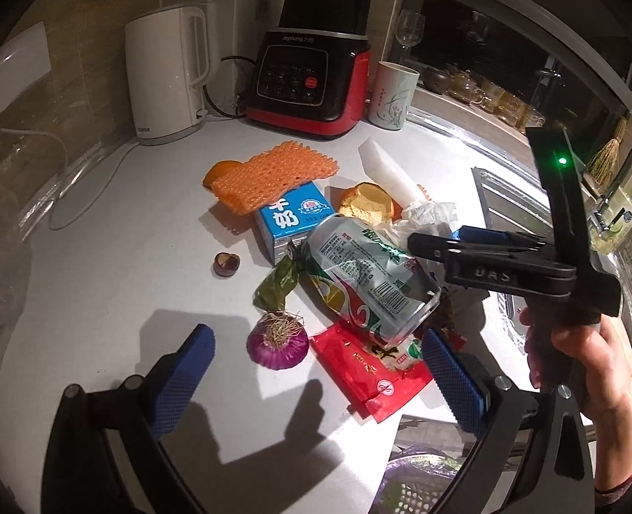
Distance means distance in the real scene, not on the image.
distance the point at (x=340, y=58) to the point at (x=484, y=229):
32 centimeters
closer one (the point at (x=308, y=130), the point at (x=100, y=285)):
the point at (x=100, y=285)
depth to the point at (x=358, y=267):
19 centimeters
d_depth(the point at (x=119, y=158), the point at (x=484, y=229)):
13 centimeters
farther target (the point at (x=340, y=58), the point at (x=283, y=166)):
the point at (x=340, y=58)
